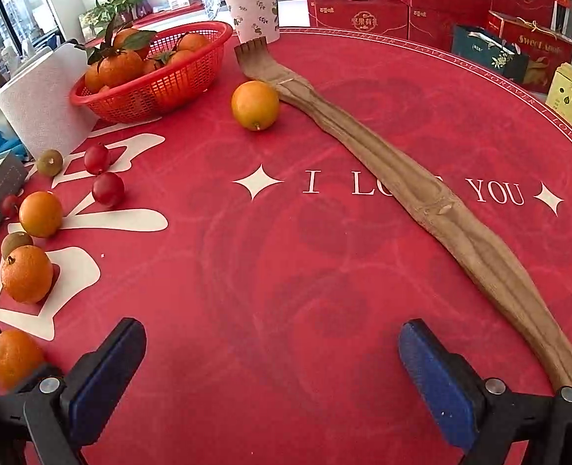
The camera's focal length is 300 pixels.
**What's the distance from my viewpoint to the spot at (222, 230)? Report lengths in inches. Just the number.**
6

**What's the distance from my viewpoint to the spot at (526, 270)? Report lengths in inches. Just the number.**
5

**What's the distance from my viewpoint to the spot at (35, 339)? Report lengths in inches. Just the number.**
5

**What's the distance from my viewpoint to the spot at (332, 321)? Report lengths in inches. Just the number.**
5

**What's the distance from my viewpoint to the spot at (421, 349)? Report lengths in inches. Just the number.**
4

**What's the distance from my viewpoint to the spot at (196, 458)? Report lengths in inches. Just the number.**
4

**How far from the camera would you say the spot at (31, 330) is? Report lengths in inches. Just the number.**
5

